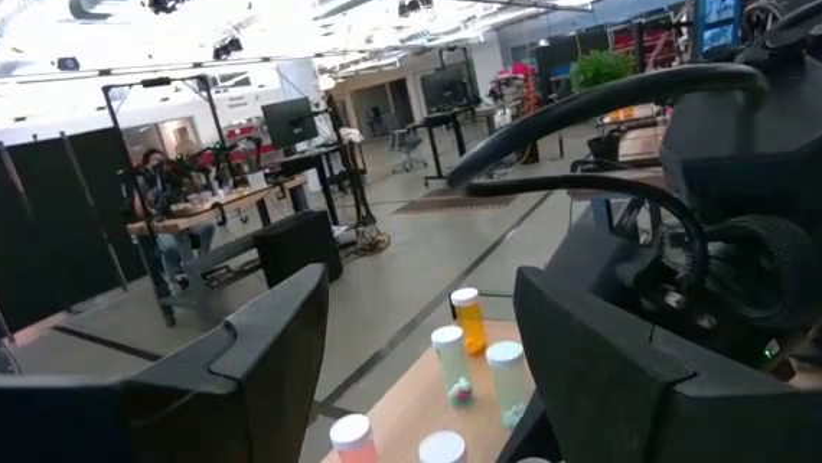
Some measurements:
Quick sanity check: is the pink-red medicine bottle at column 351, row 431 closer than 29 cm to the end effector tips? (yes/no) yes
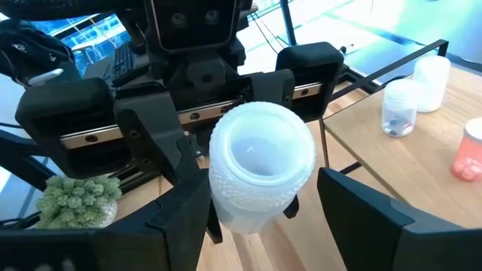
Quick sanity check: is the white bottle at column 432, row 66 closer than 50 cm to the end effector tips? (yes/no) yes
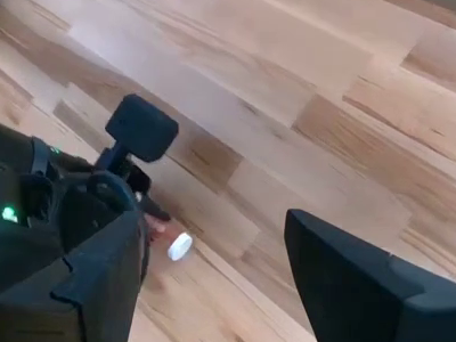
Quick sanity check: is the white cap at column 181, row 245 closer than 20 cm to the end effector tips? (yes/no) no
